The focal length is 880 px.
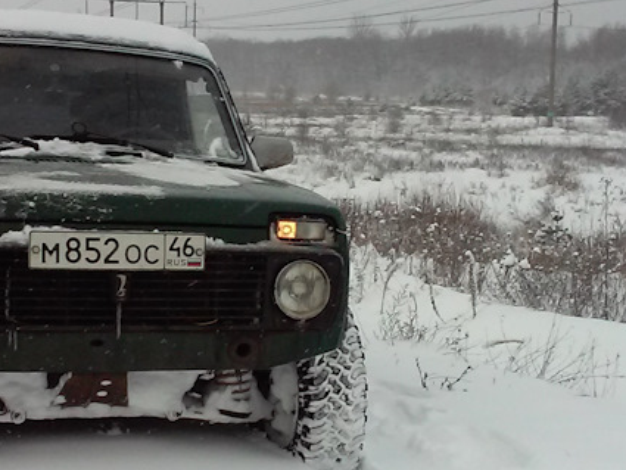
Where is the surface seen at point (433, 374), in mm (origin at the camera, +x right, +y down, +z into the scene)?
(651, 761, 4826)

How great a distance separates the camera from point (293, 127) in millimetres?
42069

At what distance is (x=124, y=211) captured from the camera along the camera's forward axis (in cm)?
267

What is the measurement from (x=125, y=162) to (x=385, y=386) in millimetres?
1980

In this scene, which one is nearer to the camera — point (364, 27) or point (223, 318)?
point (223, 318)

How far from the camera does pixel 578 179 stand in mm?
24183

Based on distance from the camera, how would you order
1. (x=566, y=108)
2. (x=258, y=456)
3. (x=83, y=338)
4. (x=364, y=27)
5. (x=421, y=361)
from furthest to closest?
(x=364, y=27) → (x=566, y=108) → (x=421, y=361) → (x=258, y=456) → (x=83, y=338)

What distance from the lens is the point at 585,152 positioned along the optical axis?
31.9m

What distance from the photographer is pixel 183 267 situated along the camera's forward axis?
2.74 meters

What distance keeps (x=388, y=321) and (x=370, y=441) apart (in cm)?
252

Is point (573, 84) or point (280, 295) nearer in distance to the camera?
point (280, 295)

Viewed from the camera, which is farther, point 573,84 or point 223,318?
point 573,84

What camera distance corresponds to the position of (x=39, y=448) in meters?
3.14

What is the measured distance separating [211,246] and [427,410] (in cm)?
178

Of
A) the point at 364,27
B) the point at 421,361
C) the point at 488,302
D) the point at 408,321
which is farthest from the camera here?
the point at 364,27

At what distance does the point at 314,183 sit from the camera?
22.2 m

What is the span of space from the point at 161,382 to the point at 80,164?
84 centimetres

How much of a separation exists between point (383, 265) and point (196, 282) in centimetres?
692

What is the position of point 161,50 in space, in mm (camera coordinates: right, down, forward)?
(-725, -878, 4138)

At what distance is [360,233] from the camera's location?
11.5 metres

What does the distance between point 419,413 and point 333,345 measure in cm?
121

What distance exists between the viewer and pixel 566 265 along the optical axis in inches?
367

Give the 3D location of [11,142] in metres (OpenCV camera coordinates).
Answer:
(-1.20, -0.37, 3.40)
